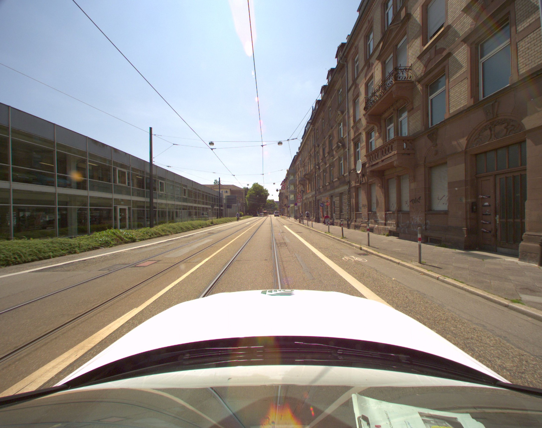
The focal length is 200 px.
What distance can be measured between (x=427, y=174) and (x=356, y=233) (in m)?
5.45

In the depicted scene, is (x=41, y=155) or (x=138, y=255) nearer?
(x=138, y=255)

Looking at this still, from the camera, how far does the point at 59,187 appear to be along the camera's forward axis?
1259 centimetres

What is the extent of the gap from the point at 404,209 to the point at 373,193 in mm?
3491

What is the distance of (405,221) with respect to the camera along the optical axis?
10.4 m

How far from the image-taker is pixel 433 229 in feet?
28.3

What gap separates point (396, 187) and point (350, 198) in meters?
6.20

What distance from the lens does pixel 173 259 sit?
21.9 ft

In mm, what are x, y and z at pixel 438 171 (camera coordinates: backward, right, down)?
(-8581, 6931, -1721)

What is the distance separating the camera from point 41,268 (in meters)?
5.97

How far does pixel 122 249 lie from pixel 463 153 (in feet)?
45.5

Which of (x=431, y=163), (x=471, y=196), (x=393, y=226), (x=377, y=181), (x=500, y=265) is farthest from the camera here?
(x=377, y=181)

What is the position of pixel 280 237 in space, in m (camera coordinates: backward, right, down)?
(-12.46, 0.34, 1.51)

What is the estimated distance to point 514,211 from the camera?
239 inches

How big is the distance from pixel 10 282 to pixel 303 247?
8.42m

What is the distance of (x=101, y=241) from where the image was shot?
1013 centimetres

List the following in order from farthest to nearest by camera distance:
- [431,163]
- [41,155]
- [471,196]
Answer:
[41,155] → [431,163] → [471,196]

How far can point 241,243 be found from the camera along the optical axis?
10034mm

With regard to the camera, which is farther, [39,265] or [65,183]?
[65,183]

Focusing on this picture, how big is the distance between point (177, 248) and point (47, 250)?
15.2ft

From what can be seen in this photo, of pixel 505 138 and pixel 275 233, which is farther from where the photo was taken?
pixel 275 233

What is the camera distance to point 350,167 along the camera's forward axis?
17290 millimetres

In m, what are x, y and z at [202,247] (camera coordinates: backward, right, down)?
(-9.03, -3.23, 1.52)
